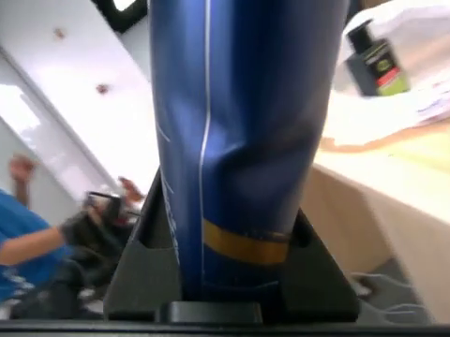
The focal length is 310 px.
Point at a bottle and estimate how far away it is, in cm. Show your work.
Position in the image: (379, 75)
Edges: (352, 73), (393, 52)
Size in the image = √((393 − 352)² + (73 − 52)²) = 46 px
Physical size ≈ 7.5 cm
Distance from the camera = focal length × physical size ÷ size in the image = 310 × 7.5 ÷ 46 = 50.5 cm
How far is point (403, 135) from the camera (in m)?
0.421
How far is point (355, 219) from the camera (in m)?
1.331
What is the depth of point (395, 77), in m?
0.511
